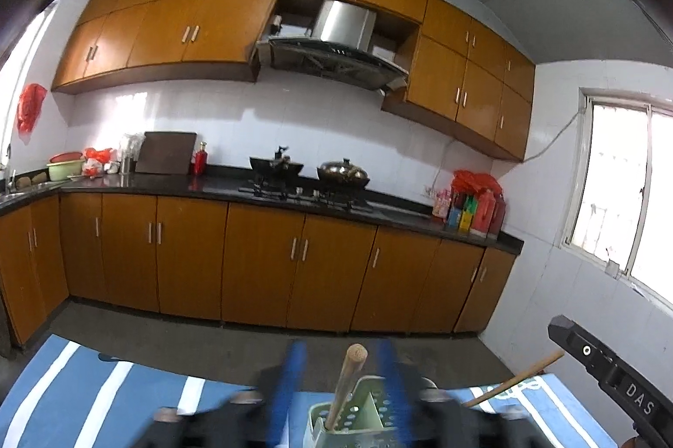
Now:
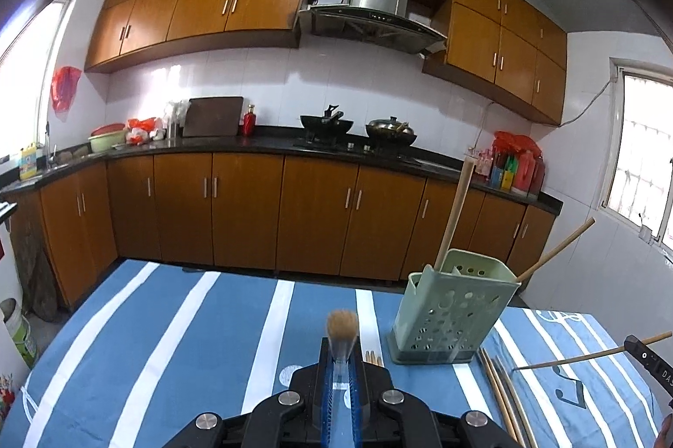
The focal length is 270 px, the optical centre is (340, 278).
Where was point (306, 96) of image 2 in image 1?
[260, 134]
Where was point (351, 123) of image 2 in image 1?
[301, 166]
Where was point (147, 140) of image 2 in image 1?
[101, 173]
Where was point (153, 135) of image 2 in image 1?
[107, 168]
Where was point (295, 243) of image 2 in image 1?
[240, 294]
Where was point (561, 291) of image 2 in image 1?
[522, 331]
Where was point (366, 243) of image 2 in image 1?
[314, 294]
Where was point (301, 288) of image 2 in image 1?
[211, 387]
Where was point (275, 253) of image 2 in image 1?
[220, 303]
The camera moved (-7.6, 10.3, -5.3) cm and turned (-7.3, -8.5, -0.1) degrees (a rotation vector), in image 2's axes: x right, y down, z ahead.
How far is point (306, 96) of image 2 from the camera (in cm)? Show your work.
Same point in image 1: (260, 134)
Lens distortion: too large to triangulate
Estimated depth ≈ 151.5 cm
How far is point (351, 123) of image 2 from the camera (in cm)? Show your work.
Same point in image 1: (301, 166)
Lens distortion: too large to triangulate
Estimated depth ≈ 136.3 cm
